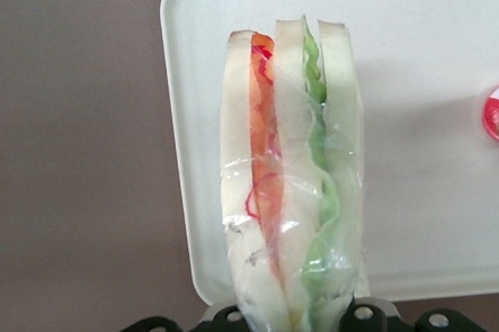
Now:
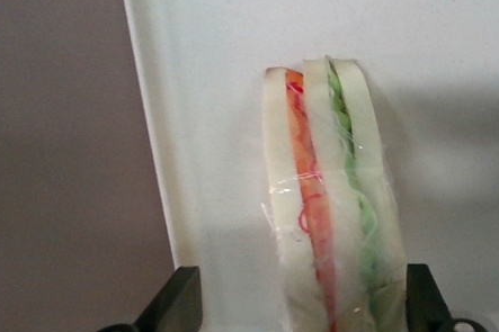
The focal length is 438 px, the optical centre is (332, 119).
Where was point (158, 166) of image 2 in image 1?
[178, 147]
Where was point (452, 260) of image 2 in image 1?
[378, 214]
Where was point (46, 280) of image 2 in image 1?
[75, 236]
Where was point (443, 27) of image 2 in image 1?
[377, 61]
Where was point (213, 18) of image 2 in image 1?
[223, 46]
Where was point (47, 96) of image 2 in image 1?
[89, 95]
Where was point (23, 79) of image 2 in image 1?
[70, 81]
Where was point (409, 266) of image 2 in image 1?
on the gripper
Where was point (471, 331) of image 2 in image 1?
on the gripper
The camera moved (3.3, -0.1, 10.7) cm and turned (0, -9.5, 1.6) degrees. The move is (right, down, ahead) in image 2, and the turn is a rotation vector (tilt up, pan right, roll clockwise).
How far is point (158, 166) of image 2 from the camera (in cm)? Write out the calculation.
In image 1: (178, 147)
Lens distortion: small
With the camera's turn undone = (178, 147) rotated by (0, 9.5, -1.6) degrees = (257, 149)
Parallax in x = 257 − 158 = 99 px
Pixels from centre = 257 − 332 = -75 px
Depth = (focal length × move right − pixels from centre × move ahead) ÷ parallax = (438 × 3.3 − (-75) × 10.7) ÷ 99 = (1445.4 − (-802.5)) ÷ 99 = 2247.9 ÷ 99 = 22.7 cm
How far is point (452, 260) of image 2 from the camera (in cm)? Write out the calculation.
In image 1: (378, 214)
Lens distortion: small
With the camera's turn undone = (378, 214) rotated by (0, 9.5, -1.6) degrees = (456, 215)
Parallax in y = 215 − 260 = -45 px
Pixels from centre = 215 − 119 = 96 px
Depth = (focal length × move down − pixels from centre × move ahead) ÷ parallax = (438 × (-0.1) − 96 × 10.7) ÷ (-45) = (-43.8 − 1027.2) ÷ (-45) = -1071 ÷ (-45) = 23.8 cm
